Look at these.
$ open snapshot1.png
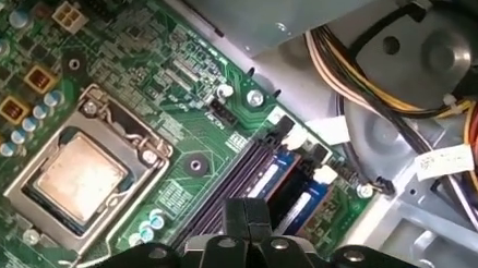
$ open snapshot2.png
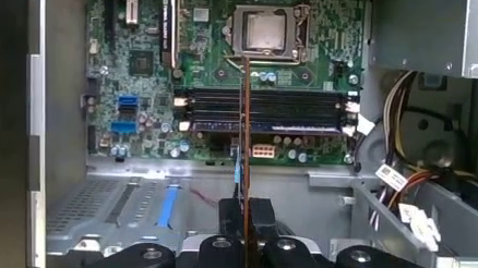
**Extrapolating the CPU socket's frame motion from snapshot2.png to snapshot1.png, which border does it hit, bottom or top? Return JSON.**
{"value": "bottom"}

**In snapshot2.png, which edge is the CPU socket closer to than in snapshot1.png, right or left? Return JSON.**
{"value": "right"}

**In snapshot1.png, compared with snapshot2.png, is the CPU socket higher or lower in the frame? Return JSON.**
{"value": "lower"}

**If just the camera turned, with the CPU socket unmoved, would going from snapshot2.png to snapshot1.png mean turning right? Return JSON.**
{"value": "yes"}

